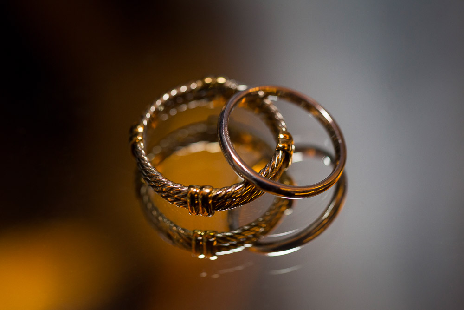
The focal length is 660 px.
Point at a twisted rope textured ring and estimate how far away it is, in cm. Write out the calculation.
Location: (208, 194)
Opposite edges: (130, 139), (290, 155)
Span in pixels = √((290 − 130)² + (155 − 139)²) = 161 px
Actual span ≈ 2.2 cm
Depth = focal length × actual span ÷ span in pixels = 660 × 2.2 ÷ 161 = 9.0 cm
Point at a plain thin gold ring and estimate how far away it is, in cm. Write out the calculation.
Location: (266, 181)
Opposite edges: (222, 109), (341, 174)
Span in pixels = √((341 − 222)² + (174 − 109)²) = 136 px
Actual span ≈ 1.9 cm
Depth = focal length × actual span ÷ span in pixels = 660 × 1.9 ÷ 136 = 9.2 cm
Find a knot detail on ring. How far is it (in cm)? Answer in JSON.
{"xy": [286, 144], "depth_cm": 9.1}
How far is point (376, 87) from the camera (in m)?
0.110
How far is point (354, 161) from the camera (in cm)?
9.9
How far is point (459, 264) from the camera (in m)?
0.088
